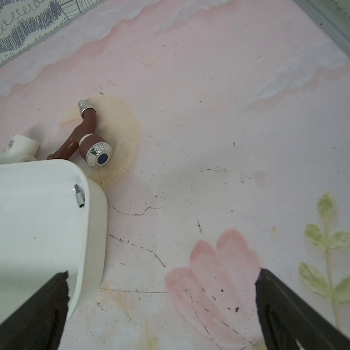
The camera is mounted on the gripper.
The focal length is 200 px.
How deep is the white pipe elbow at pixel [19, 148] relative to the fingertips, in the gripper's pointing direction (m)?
0.210 m

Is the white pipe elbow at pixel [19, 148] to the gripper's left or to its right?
left

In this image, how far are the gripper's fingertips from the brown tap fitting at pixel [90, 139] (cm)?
21.0 cm

